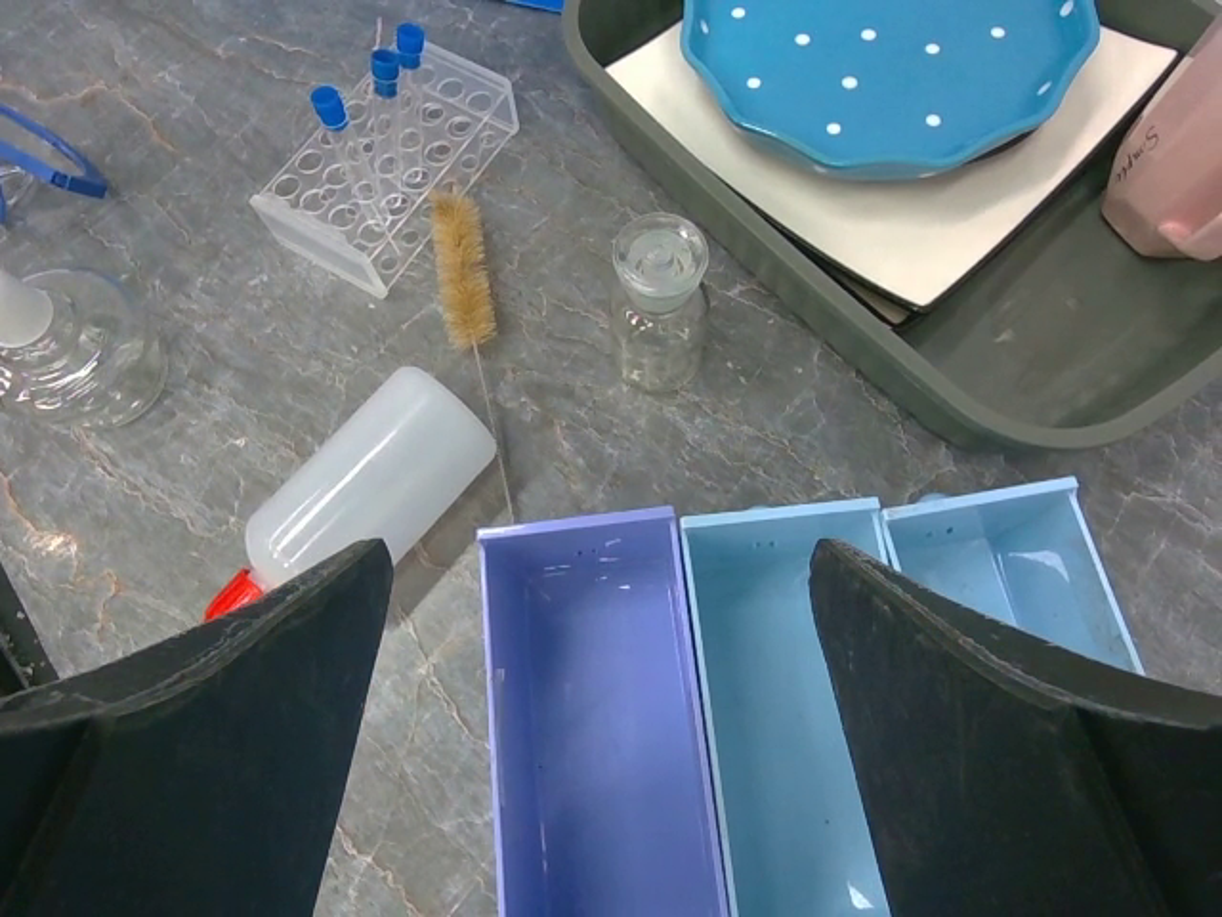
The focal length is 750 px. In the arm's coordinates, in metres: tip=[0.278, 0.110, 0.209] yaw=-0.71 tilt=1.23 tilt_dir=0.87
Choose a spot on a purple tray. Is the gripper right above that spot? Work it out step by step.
Purple tray: at (592, 746)
Spot straight below the gripper: (611, 664)
Error right in the picture ≈ -0.009 m
Error up in the picture ≈ -0.034 m
Picture right, in the arm's axes = (cos(yaw), sin(yaw)) = (cos(-0.71), sin(-0.71)) = (0.758, -0.652)
Picture up, in the arm's axes = (-sin(yaw), cos(yaw)) = (0.652, 0.758)
Move = error right × picture right + error up × picture up = -0.009 × (0.758, -0.652) + (-0.034) × (0.652, 0.758) = (-0.029, -0.020) m
Goal = tip + move = (0.278, 0.110) + (-0.029, -0.020) = (0.249, 0.090) m
Distance to move = √((-0.029)² + (-0.020)²) = 0.035 m
Lined up (within 0.02 m)? 0.035 ≥ 0.02, so no
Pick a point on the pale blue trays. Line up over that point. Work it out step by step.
Pale blue trays: at (793, 650)
Spot straight below the gripper: (611, 664)
Error right in the picture ≈ 0.079 m
Error up in the picture ≈ 0.005 m
Picture right, in the arm's axes = (cos(yaw), sin(yaw)) = (cos(-0.71), sin(-0.71)) = (0.758, -0.652)
Picture up, in the arm's axes = (-sin(yaw), cos(yaw)) = (0.652, 0.758)
Move = error right × picture right + error up × picture up = 0.079 × (0.758, -0.652) + 0.005 × (0.652, 0.758) = (0.063, -0.048) m
Goal = tip + move = (0.278, 0.110) + (0.063, -0.048) = (0.341, 0.062) m
Distance to move = √(0.063² + (-0.048)²) = 0.079 m
Lined up before moving (within 0.02 m)? 0.079 ≥ 0.02, so no
